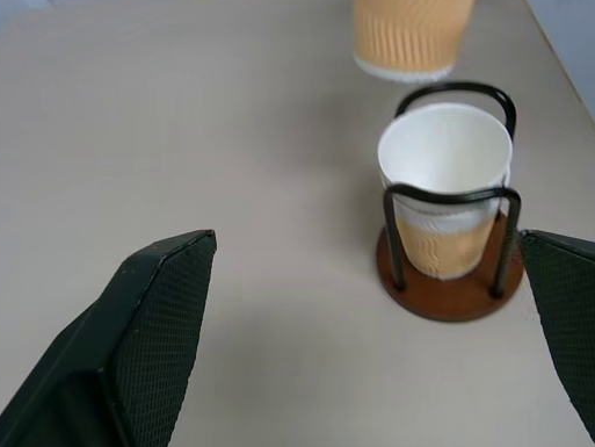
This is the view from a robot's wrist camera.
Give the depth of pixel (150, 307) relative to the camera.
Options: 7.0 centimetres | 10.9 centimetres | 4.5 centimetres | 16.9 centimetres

7.0 centimetres

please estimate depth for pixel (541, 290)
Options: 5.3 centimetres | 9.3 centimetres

9.3 centimetres

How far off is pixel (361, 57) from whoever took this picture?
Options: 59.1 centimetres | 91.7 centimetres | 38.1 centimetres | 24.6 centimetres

24.6 centimetres

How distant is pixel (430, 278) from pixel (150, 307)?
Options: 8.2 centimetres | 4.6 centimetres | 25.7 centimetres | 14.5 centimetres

25.7 centimetres

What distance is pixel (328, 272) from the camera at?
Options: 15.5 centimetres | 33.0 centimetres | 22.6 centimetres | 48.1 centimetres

33.0 centimetres

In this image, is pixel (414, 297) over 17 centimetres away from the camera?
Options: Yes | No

Yes

